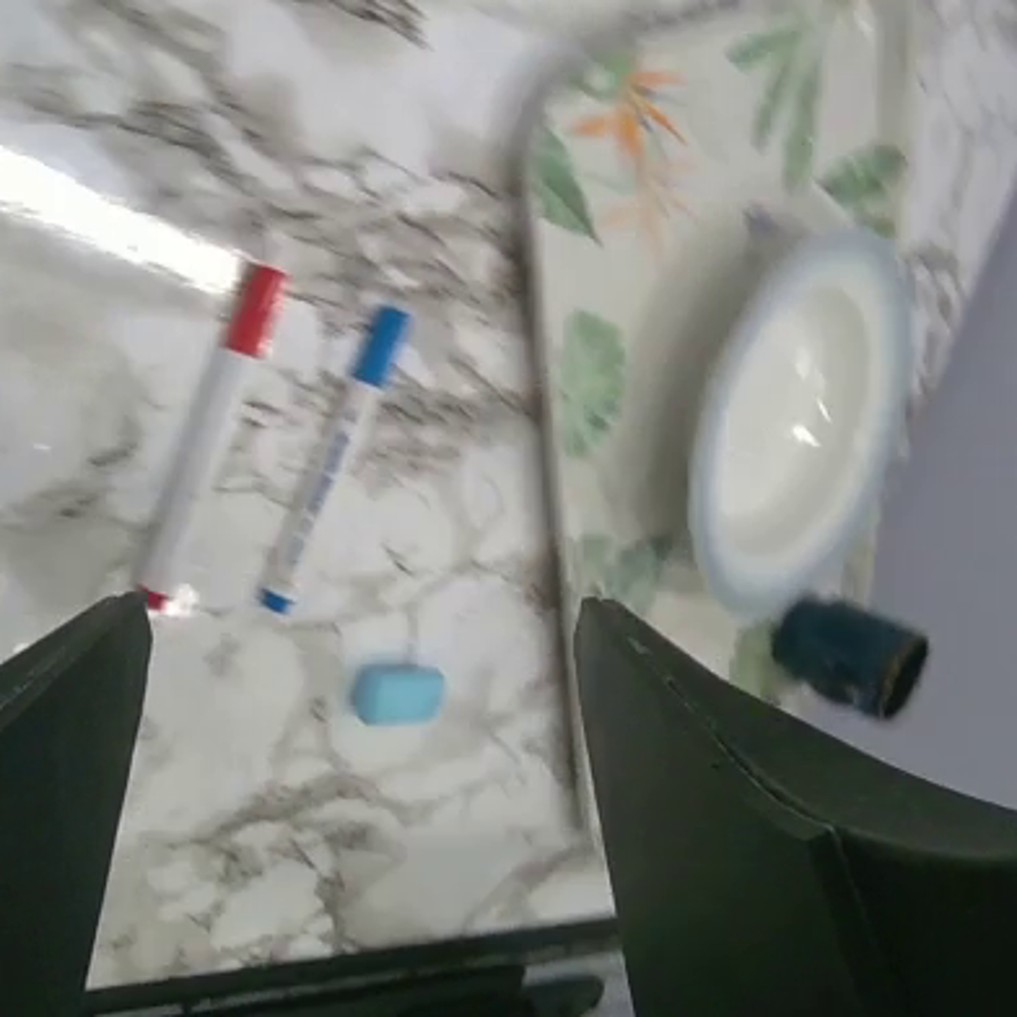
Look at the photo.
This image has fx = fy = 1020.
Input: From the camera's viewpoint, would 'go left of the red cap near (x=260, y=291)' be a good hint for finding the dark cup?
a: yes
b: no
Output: b: no
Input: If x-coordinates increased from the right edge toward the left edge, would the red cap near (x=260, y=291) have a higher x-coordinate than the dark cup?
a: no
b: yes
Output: b: yes
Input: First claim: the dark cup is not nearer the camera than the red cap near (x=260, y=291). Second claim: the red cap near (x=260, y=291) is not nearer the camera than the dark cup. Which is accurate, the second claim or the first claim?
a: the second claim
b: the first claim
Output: b: the first claim
